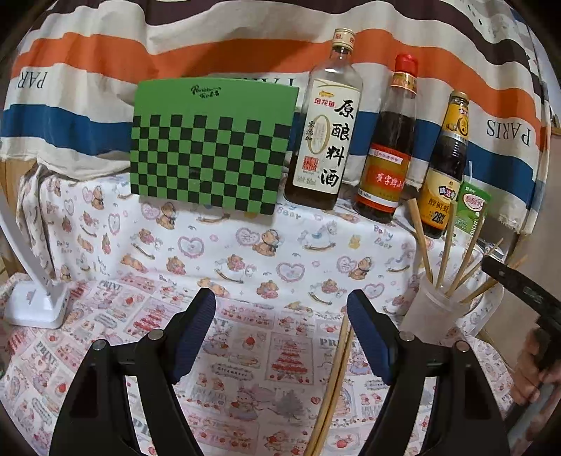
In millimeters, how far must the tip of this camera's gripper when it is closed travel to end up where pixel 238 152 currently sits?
132

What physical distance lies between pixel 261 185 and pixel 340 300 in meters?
0.202

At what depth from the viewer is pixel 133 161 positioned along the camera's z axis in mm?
190

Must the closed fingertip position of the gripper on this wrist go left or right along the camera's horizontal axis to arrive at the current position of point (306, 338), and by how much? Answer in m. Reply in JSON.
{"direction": "right", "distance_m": 0.036}

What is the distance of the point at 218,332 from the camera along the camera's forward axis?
234 mm

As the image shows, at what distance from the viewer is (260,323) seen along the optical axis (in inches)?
10.41

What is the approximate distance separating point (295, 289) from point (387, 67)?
0.345m

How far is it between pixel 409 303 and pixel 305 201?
0.248 meters

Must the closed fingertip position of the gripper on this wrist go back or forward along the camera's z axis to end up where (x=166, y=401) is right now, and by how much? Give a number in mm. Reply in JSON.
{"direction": "back", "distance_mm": 89}

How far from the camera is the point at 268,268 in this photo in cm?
27.4

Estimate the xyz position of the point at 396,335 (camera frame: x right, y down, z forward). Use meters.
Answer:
(0.047, 0.040, 0.070)

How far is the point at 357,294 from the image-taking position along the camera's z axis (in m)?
0.102

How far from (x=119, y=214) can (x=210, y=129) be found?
0.588 feet

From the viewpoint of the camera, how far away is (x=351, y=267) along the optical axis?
0.270 meters

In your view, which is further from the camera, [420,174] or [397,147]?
[420,174]

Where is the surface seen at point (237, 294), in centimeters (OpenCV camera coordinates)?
(-5.9, 8.6, 29.3)

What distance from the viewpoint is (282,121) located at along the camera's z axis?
0.580 ft

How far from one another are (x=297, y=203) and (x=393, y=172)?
0.443 ft

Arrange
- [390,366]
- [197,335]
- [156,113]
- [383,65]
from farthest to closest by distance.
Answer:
1. [383,65]
2. [156,113]
3. [197,335]
4. [390,366]

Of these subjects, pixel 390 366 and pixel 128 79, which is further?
pixel 128 79

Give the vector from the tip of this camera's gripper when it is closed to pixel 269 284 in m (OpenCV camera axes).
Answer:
(-0.013, 0.033, 0.155)

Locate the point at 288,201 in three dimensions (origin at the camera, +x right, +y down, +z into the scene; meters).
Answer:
(0.011, -0.041, 0.268)

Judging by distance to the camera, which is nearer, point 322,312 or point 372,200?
point 372,200

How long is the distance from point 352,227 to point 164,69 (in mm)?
336

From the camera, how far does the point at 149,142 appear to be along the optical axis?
0.594 ft

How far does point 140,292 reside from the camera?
254 mm

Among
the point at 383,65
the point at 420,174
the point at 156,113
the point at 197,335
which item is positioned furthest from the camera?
the point at 420,174
